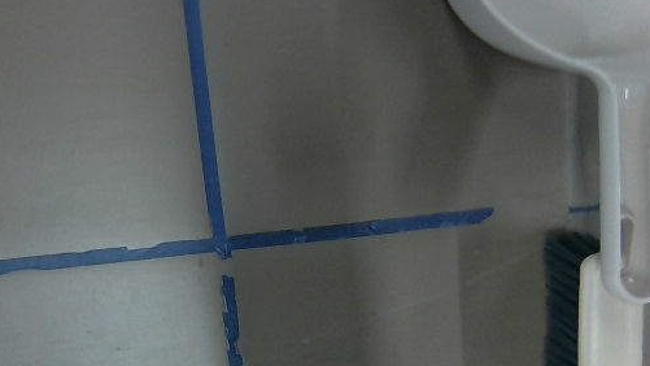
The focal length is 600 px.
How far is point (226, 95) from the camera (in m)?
0.390
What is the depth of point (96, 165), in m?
0.393
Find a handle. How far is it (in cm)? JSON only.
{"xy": [627, 100], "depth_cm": 33.0}
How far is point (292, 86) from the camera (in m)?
0.390
